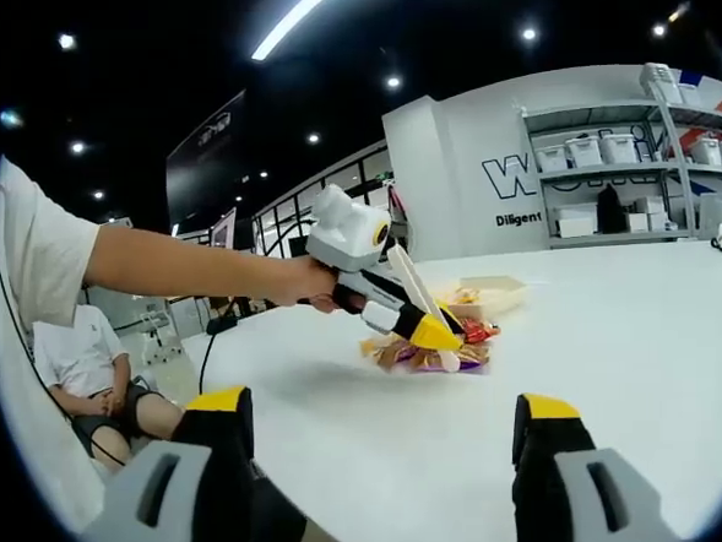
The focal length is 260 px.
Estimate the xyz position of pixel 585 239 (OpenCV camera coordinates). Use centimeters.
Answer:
(172.8, -26.1, 143.4)

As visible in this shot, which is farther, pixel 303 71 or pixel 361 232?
pixel 303 71

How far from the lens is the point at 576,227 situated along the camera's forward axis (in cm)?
154.1

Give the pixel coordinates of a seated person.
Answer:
[88, 363]

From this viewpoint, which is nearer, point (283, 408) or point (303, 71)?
point (283, 408)

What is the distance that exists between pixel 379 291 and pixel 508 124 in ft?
9.381

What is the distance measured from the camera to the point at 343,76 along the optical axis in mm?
2280

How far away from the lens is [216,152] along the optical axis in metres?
0.742

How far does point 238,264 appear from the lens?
0.256 m

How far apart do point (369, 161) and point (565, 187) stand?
289.5cm

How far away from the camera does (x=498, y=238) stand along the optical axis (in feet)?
8.134

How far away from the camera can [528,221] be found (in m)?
2.212

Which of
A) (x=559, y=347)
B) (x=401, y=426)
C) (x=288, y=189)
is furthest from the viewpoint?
(x=288, y=189)

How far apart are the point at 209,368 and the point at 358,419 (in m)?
0.305

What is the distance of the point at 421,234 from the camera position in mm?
2806

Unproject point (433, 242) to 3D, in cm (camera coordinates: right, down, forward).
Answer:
(78.5, -31.7, 273.0)

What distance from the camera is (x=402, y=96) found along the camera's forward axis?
105.85 inches

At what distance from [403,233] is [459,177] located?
91.1cm
